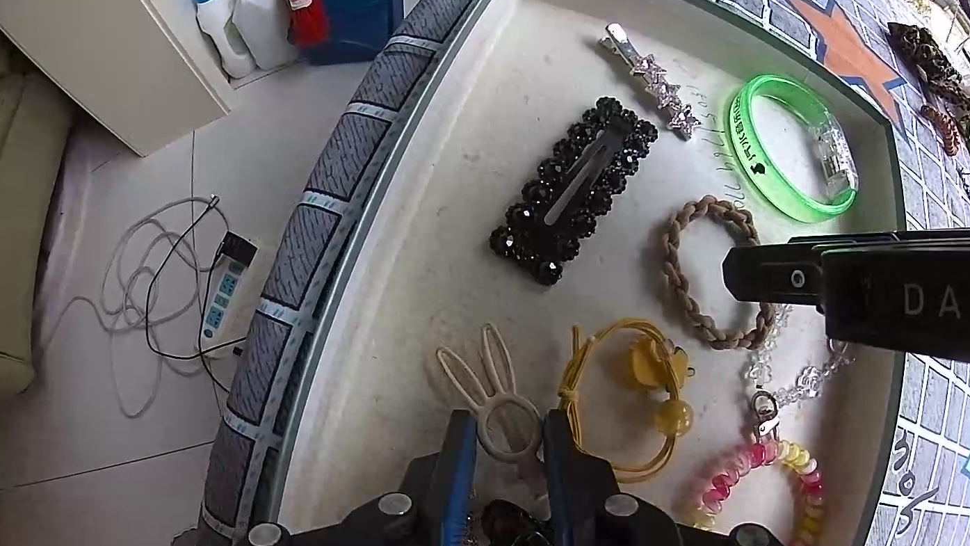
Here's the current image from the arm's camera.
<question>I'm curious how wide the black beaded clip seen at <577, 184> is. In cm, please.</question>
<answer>approximately 2.9 cm</answer>
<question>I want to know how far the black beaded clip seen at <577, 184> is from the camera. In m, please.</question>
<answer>approximately 0.148 m</answer>
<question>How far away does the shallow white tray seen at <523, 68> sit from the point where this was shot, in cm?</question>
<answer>approximately 16.3 cm</answer>
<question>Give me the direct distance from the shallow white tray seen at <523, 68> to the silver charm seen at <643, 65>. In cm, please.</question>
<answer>approximately 5.2 cm</answer>
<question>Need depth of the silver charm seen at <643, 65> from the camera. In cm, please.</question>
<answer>approximately 15.7 cm</answer>
